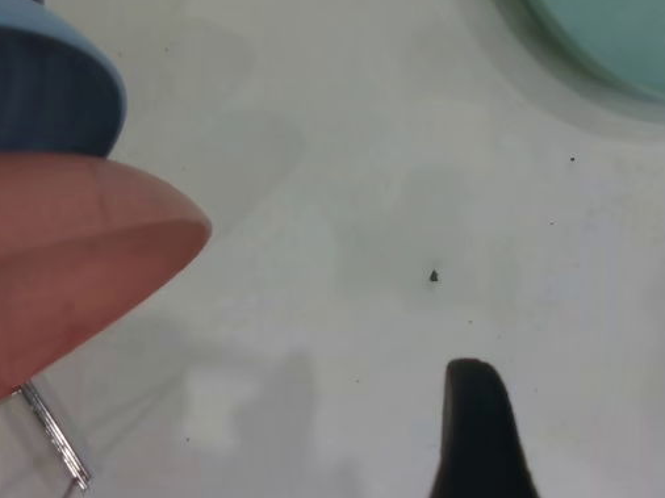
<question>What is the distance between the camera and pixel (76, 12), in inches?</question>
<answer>The camera is 11.8 in from pixel (76, 12).</answer>
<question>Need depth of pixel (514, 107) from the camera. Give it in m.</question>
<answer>0.361 m or so.</answer>
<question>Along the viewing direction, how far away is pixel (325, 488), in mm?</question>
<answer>309 mm from the camera.</answer>
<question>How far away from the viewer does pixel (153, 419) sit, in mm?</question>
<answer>About 291 mm.</answer>
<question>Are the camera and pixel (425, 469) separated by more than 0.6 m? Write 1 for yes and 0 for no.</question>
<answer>0</answer>
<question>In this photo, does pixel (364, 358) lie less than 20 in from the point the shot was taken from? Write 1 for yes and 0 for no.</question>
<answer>1</answer>
